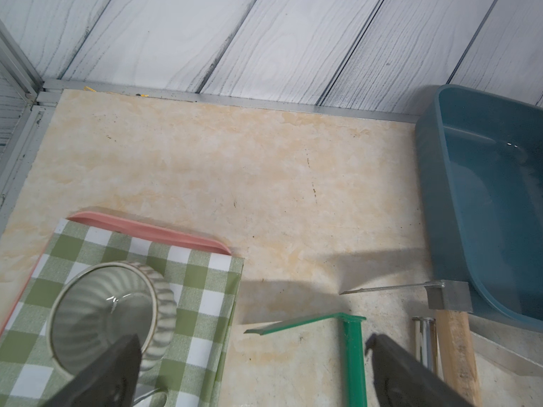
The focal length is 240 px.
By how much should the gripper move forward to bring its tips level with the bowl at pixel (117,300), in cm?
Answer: 12.7 centimetres
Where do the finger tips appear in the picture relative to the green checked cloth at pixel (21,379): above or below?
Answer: above
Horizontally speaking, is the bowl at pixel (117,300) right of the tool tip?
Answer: no
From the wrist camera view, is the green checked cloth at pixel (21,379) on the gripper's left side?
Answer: yes
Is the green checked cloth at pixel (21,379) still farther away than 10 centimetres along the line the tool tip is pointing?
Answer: no
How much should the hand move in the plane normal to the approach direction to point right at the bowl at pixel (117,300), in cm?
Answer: 14.2 centimetres left and 11.6 centimetres down
